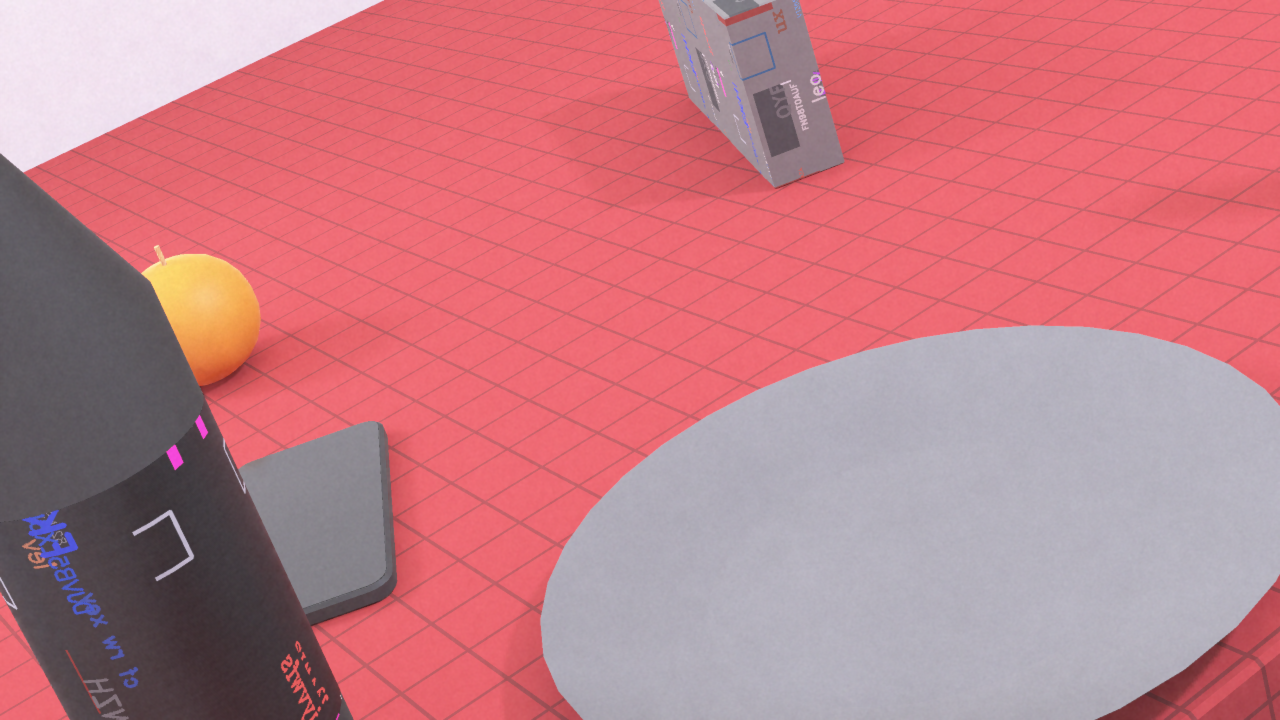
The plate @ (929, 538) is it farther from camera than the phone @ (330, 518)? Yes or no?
no
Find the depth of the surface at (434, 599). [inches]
28.7
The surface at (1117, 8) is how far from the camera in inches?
41.4
